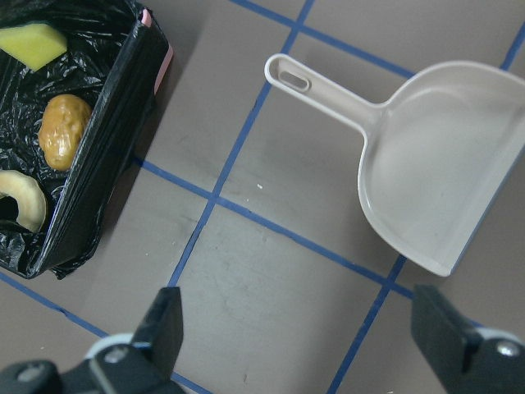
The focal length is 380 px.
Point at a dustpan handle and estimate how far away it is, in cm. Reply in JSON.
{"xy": [285, 73], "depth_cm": 43.8}
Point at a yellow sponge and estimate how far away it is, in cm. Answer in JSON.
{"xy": [34, 44], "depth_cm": 47.0}
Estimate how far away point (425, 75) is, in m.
0.420
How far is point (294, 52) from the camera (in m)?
0.472
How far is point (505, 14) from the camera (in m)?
0.437
